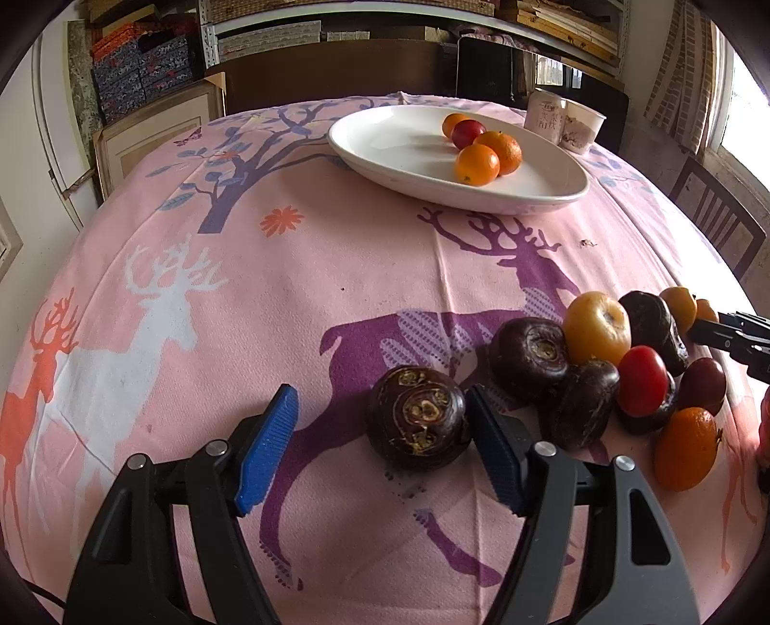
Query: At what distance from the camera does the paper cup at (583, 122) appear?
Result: The paper cup at (583, 122) sits about 12.1 inches away.
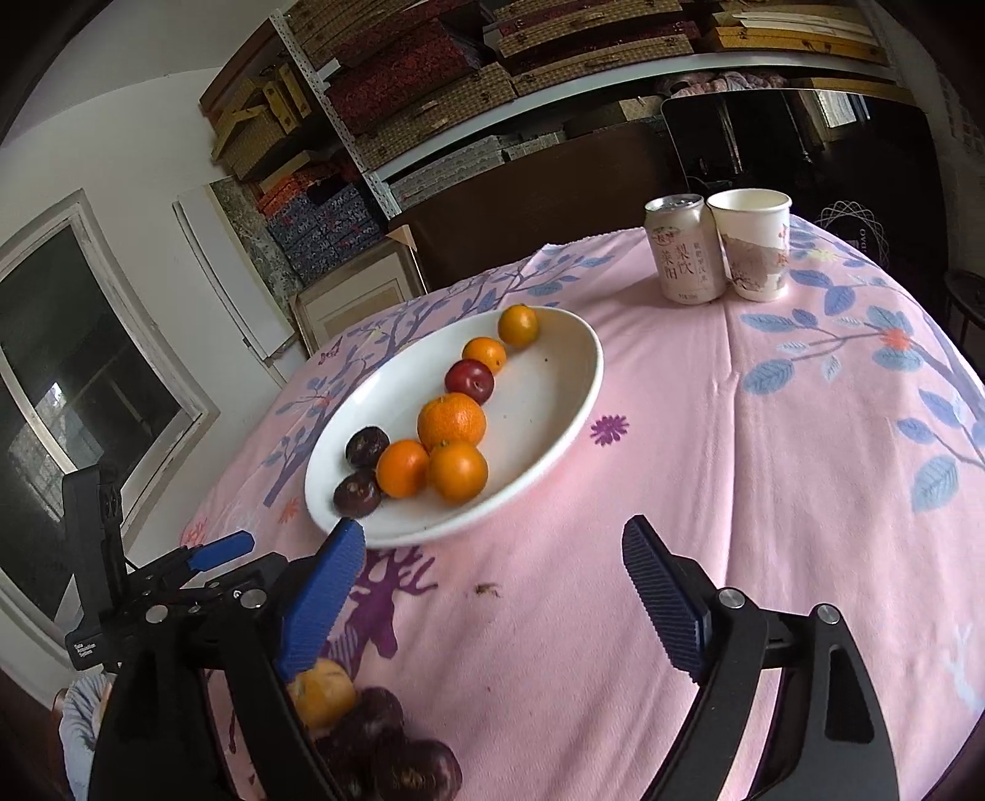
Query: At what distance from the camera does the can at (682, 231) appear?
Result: The can at (682, 231) sits about 9.9 inches away.
